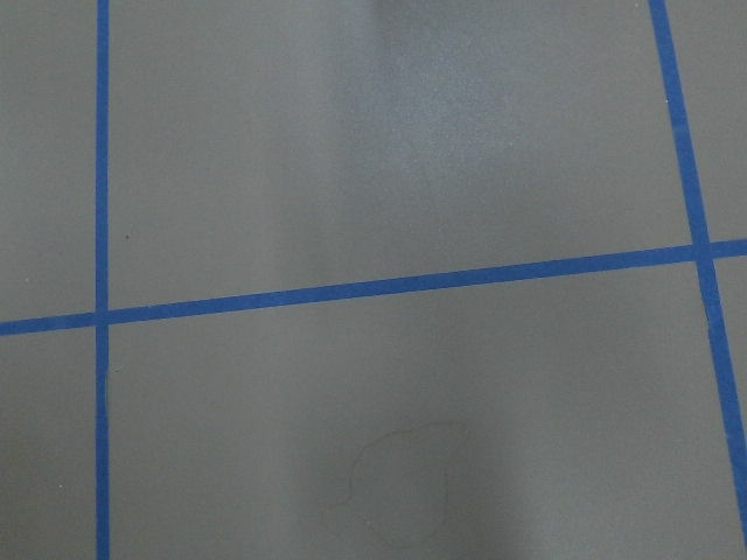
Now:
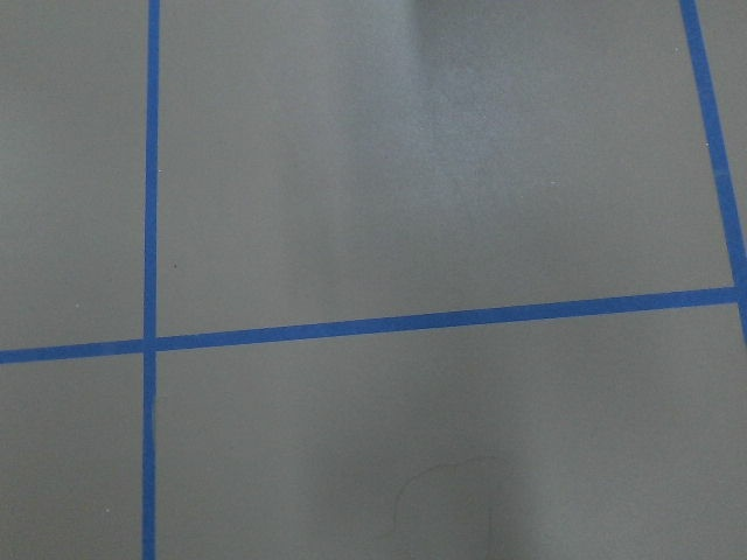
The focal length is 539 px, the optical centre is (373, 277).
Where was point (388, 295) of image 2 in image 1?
[344, 261]
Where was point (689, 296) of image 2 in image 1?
[647, 256]
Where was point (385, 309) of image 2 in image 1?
[342, 276]
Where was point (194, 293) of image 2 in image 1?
[147, 263]
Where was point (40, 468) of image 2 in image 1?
out of view
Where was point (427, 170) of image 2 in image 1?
[384, 133]
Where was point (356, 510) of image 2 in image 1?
[314, 479]
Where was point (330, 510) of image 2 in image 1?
[288, 480]
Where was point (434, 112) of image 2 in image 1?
[391, 73]
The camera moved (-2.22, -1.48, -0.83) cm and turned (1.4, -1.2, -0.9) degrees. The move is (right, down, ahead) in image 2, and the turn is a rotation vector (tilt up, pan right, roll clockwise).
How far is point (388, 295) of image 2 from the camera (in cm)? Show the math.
Match in image 1: (344, 261)
Lens distortion: small
Without the rotation = (344, 261) rotated by (-1.4, 1.2, 0.9) degrees = (355, 274)
Disparity in x = 355 − 388 = -33 px
Pixels from centre = 355 − 373 = -18 px
Depth = (focal length × move right − pixels from centre × move ahead) / disparity = (539 × (-2.22) − (-18) × (-0.83)) / (-33) = (-1196.58 − 14.94) / (-33) = -1211.52 / (-33) = 36.7 cm
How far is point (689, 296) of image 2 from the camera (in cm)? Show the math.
Match in image 1: (647, 256)
Lens distortion: small
Without the rotation = (647, 256) rotated by (-1.4, 1.2, 0.9) degrees = (661, 273)
Disparity in x = 661 − 689 = -28 px
Pixels from centre = 661 − 373 = 288 px
Depth = (focal length × move right − pixels from centre × move ahead) / disparity = (539 × (-2.22) − 288 × (-0.83)) / (-28) = (-1196.58 − (-239.04)) / (-28) = -957.54 / (-28) = 34.2 cm
